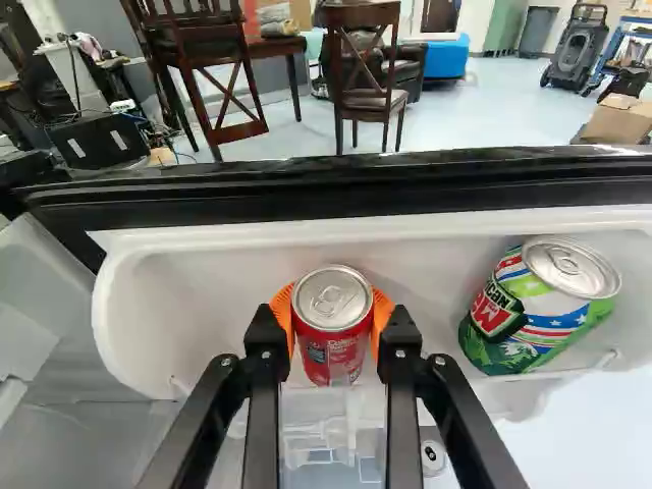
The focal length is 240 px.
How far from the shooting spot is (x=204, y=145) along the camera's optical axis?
229.3 centimetres

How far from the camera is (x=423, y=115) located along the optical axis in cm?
265.7

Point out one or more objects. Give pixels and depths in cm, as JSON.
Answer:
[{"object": "floor", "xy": [489, 112], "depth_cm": 269.3}, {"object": "red can", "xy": [332, 336], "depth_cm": 15.0}]

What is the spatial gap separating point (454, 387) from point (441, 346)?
0.169 meters

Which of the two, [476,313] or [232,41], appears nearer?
[476,313]

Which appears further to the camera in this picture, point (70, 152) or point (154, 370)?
point (70, 152)

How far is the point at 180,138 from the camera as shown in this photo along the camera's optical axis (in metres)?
2.430

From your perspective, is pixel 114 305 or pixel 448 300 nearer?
pixel 114 305

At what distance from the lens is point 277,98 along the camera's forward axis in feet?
10.814

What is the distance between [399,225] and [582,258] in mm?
122

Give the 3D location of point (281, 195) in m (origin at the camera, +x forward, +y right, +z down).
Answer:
(0.142, -0.032, -0.034)

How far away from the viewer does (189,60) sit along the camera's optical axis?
4.447 ft

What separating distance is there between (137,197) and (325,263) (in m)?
0.121

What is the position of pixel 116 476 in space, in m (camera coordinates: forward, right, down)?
(0.357, -0.340, 0.344)

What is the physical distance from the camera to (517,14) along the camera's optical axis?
16.457ft

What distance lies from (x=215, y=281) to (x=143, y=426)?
0.416 meters

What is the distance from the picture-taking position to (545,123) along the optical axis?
2391mm

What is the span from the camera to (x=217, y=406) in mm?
103
